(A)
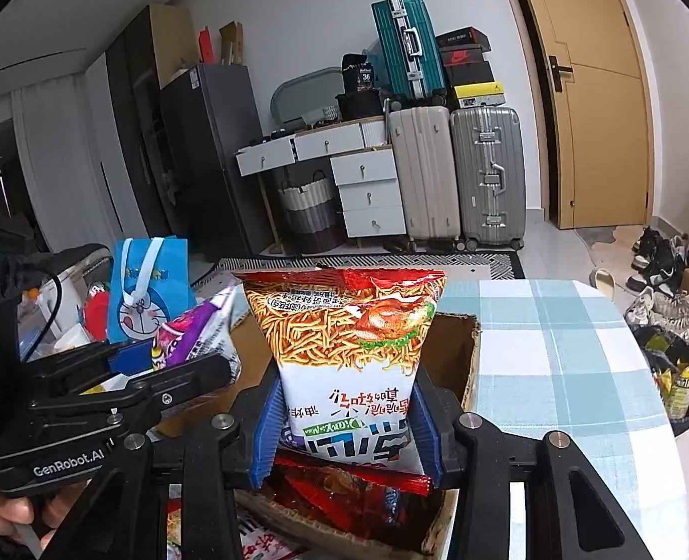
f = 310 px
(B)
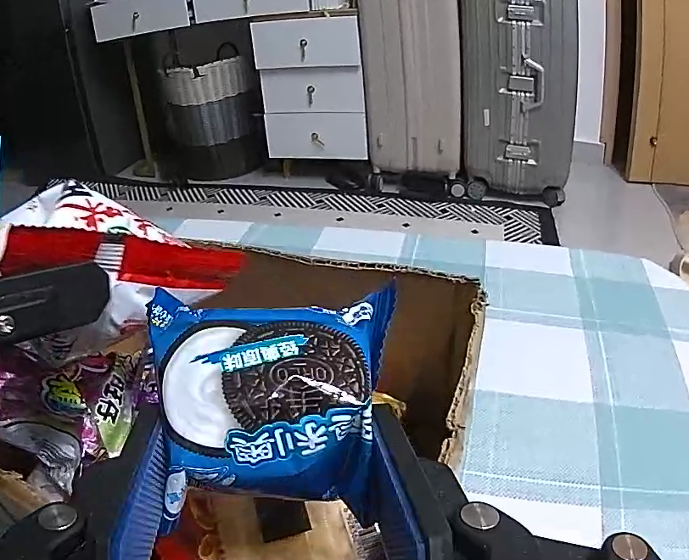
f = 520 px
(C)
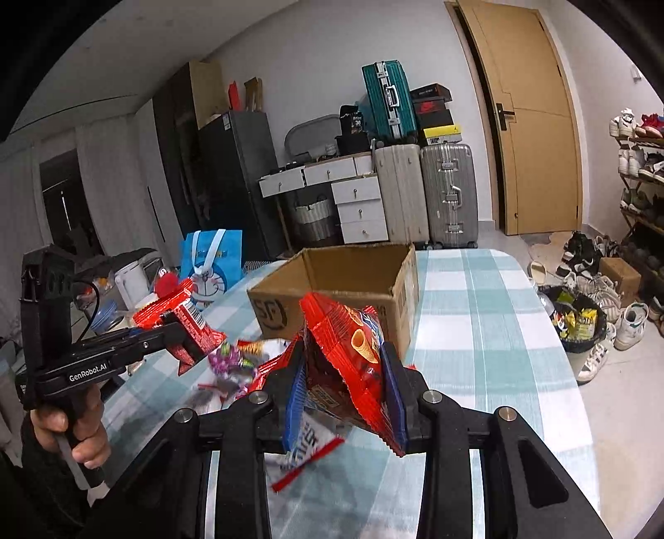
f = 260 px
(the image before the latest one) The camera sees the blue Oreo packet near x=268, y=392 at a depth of 10.4 cm.
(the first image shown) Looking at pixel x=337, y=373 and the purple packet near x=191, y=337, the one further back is the purple packet near x=191, y=337.
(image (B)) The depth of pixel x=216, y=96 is 169.1 cm.
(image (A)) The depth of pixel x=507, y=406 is 22.0 cm.
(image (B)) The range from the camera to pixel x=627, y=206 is 156.7 cm.
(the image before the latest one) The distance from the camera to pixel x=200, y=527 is 17.2 cm.
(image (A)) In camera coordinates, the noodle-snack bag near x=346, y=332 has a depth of 10.4 cm.
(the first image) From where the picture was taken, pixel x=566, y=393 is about 20.9 cm away.
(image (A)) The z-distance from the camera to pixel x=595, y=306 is 29.3 cm.
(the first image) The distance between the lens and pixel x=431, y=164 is 141.5 cm.
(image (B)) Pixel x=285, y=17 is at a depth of 148.7 cm.
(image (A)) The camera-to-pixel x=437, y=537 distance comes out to 7.9 cm.
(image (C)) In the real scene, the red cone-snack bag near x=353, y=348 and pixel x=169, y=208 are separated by 313.8 cm, point to point.
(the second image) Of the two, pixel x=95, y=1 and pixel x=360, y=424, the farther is pixel x=95, y=1.
